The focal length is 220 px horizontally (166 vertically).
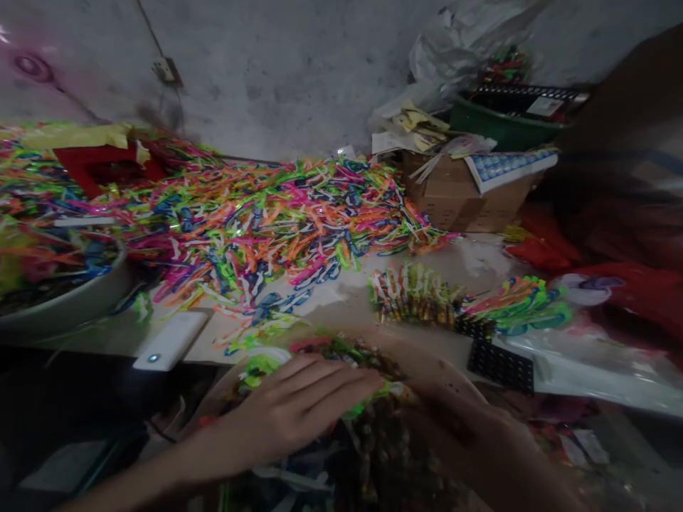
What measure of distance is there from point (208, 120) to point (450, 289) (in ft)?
4.781

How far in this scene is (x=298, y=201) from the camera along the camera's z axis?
0.752m

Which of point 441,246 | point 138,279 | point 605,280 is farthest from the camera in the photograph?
point 441,246

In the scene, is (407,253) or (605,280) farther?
(407,253)

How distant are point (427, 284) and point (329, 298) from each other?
25.6 centimetres

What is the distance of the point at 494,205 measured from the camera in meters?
0.777

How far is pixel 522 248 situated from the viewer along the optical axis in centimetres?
78.4

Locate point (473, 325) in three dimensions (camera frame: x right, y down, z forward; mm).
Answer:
(320, 222, 547)

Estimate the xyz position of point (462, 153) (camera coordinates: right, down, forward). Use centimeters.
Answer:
(34.9, -39.1, 65.2)

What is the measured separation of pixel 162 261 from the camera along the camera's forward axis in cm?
64.4

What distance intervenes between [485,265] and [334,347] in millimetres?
655

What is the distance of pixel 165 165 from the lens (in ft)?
3.316

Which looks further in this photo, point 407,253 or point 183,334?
point 407,253

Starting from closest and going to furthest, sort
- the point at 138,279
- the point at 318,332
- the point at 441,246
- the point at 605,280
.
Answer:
the point at 318,332, the point at 605,280, the point at 138,279, the point at 441,246

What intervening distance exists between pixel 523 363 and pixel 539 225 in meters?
0.939

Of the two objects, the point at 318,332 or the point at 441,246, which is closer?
the point at 318,332

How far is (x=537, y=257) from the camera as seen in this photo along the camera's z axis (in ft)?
2.421

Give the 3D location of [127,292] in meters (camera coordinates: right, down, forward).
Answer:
(-0.561, 0.126, 0.578)

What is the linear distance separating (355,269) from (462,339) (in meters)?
0.357

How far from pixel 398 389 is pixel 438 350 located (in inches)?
14.85

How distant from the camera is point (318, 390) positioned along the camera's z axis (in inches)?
6.48

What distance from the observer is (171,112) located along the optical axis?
3.480 feet

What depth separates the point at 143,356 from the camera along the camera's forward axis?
42.9 centimetres
